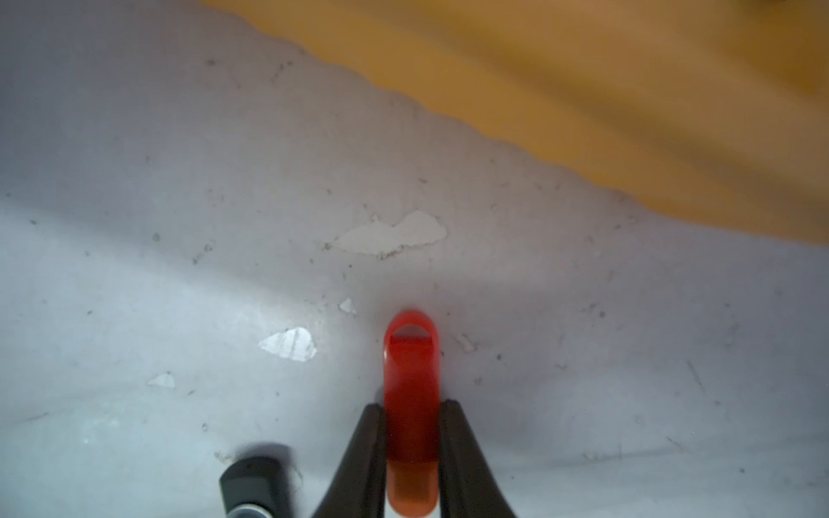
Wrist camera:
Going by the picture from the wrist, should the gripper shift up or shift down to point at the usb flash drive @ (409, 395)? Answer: up
